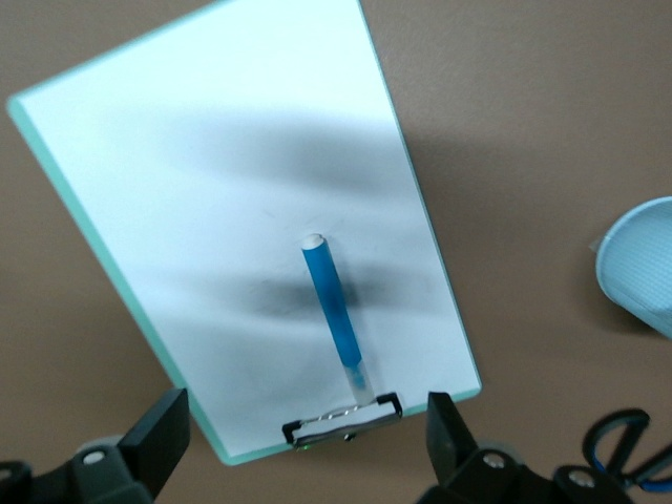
Prompt: What depth would a depth sensor at the camera report for the spot at (47, 210)?
Response: ~27.3 cm

Prompt: What depth would a depth sensor at the camera report for the spot at (371, 98)?
Response: ~24.5 cm

Prompt: What depth would a depth sensor at the camera report for the spot at (637, 375)?
Response: ~30.6 cm

Prompt: What depth would a depth sensor at the camera report for the spot at (102, 201)?
Response: ~26.9 cm

Prompt: What depth would a depth sensor at the camera report for the spot at (268, 193)?
Response: ~26.4 cm

